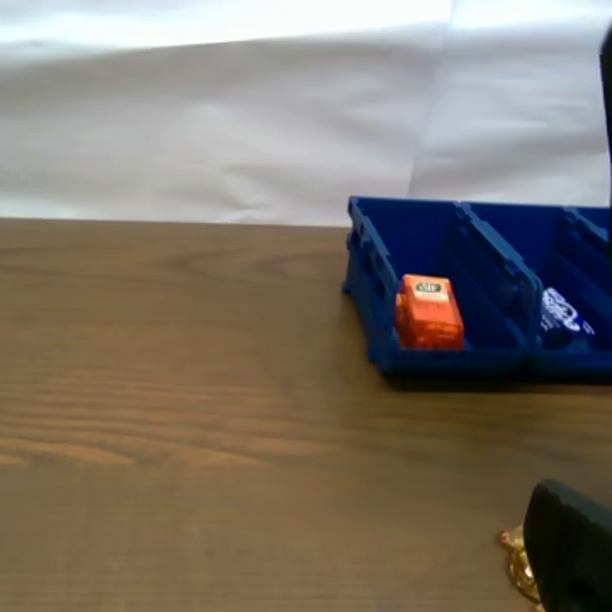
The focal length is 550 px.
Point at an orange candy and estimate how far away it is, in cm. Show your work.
Position in the image: (427, 313)
Edge pixels: (395, 311), (459, 311)
Span in pixels = 459 - 395 = 64 px
Actual span ≈ 4.6 cm
Depth = focal length · actual span / span in pixels = 550 · 4.6 / 64 = 39.5 cm
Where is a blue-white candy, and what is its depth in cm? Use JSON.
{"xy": [561, 313], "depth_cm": 42.2}
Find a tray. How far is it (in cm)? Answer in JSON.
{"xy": [490, 347], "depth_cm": 40.4}
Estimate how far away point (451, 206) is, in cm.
48.0
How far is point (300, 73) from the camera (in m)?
0.534
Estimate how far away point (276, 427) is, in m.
0.353
